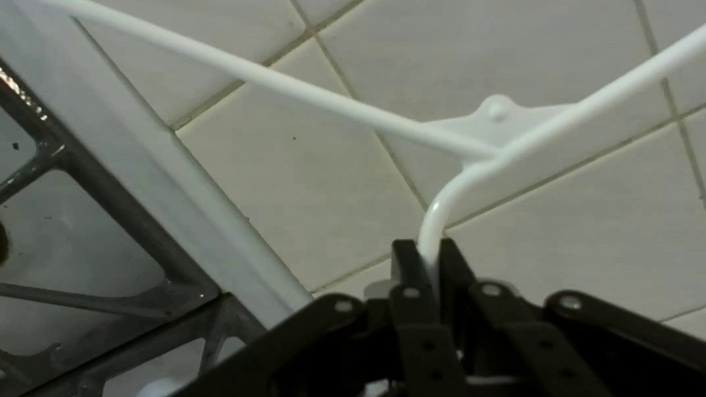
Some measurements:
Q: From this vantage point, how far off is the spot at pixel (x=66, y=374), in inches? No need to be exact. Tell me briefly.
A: Around 13 in.
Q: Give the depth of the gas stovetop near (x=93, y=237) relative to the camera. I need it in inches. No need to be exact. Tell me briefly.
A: 11 in from the camera.
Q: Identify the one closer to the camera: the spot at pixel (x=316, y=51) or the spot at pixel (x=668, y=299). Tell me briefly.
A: Pretty sure it's the spot at pixel (x=316, y=51).
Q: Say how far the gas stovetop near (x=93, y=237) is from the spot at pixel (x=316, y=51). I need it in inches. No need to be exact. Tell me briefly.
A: I get 7 in.
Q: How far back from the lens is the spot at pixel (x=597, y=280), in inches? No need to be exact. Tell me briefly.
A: 10 in, roughly.
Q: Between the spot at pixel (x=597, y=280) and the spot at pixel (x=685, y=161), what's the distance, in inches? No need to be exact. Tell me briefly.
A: Around 3 in.
